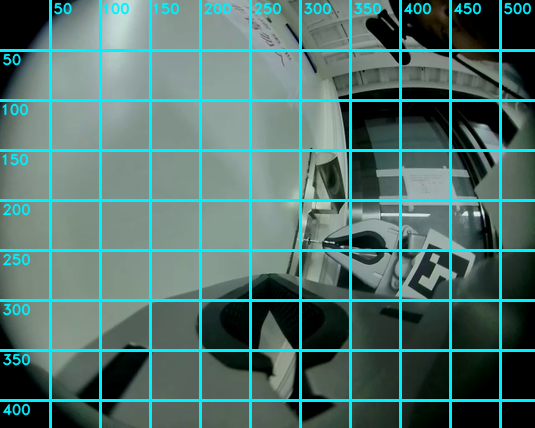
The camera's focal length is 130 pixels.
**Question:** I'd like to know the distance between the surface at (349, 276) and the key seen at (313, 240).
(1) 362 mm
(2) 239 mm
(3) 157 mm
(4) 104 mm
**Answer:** 1

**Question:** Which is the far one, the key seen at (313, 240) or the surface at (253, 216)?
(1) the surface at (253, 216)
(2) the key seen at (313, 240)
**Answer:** 2

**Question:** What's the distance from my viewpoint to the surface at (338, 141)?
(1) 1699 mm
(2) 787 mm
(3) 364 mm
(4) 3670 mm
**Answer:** 3

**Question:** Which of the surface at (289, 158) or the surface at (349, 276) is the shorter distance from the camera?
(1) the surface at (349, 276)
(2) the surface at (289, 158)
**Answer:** 2

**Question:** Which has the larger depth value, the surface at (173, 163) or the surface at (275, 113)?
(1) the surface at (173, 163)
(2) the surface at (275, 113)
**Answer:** 2

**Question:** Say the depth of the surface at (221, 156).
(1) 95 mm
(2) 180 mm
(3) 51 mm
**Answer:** 1

